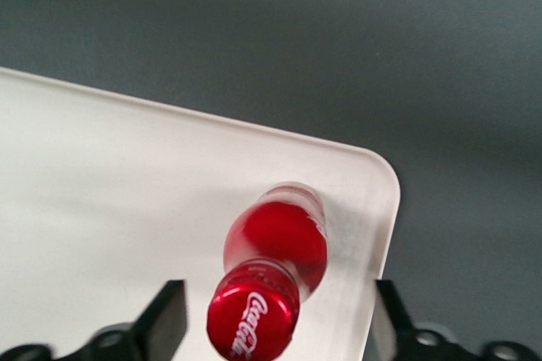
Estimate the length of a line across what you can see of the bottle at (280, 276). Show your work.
True size: about 4.6 cm
Edges: (223, 262), (317, 286)
Size in pixels = sqrt((317 - 223)^2 + (286 - 262)^2) = 97 px
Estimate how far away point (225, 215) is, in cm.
29.7
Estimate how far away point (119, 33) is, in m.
0.296
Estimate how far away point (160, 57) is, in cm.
29.6
